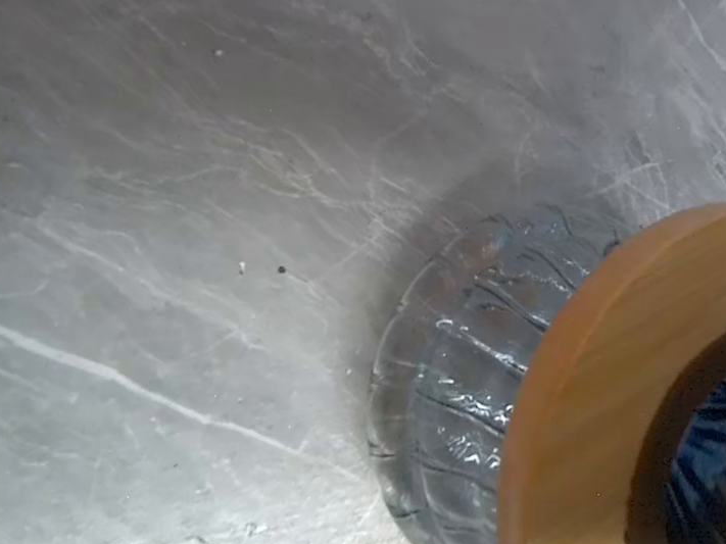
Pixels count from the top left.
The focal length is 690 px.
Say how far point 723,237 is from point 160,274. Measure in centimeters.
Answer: About 14.2 cm
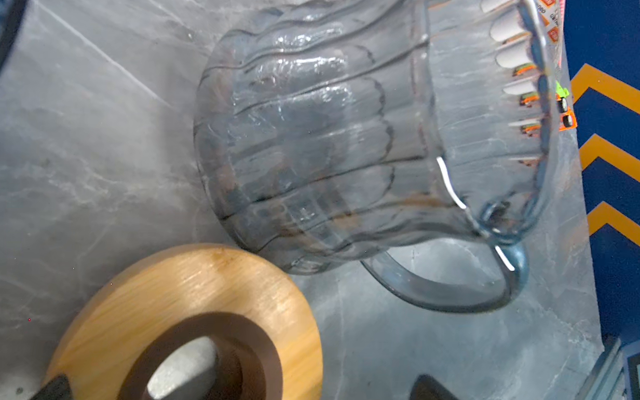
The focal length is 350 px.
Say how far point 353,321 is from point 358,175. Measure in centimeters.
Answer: About 12.8 cm
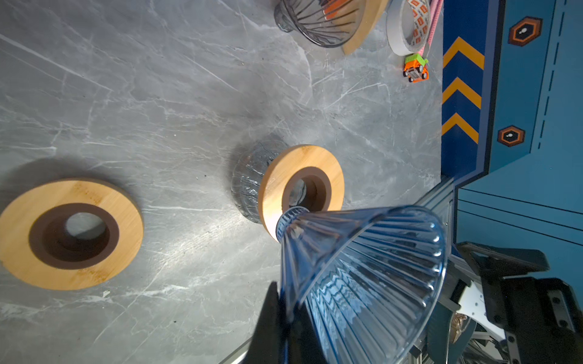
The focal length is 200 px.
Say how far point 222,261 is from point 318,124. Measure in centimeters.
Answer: About 24.2 cm
